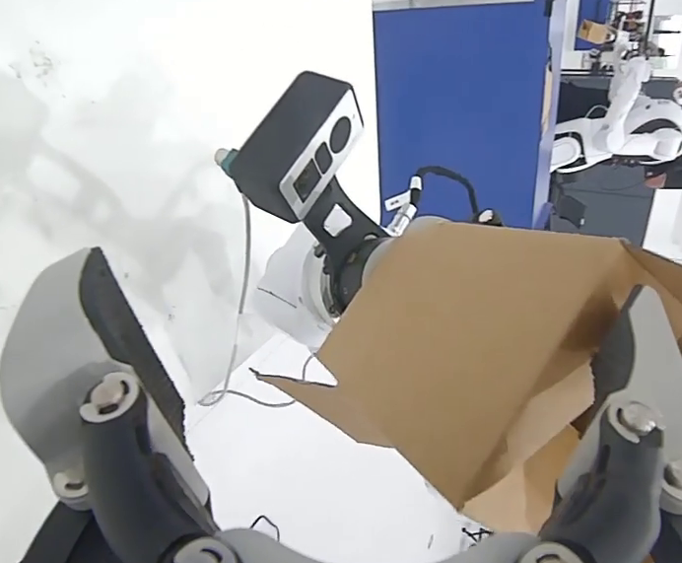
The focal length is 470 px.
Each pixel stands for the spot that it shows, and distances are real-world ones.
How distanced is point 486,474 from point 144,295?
0.301 meters

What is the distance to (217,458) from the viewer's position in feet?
5.047

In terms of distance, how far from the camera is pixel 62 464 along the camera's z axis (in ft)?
0.285

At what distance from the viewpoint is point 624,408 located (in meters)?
0.083

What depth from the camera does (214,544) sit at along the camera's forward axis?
6.6cm

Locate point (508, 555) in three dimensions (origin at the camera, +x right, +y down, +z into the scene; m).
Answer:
(0.023, 0.038, 0.063)

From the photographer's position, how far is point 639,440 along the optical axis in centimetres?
7.8

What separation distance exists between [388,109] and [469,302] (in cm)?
109.4

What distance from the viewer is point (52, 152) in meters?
0.282

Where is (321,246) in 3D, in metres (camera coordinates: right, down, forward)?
(-0.012, -0.021, 0.295)

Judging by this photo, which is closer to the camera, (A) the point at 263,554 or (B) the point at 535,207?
(A) the point at 263,554

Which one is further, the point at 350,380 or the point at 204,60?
the point at 204,60

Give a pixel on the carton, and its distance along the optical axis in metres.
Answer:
(469, 374), 0.142 metres

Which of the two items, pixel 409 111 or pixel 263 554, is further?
pixel 409 111

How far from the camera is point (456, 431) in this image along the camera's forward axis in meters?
0.134

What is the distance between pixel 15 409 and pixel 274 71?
406mm

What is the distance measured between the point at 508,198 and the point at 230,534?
117.4 cm

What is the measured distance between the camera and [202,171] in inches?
15.09
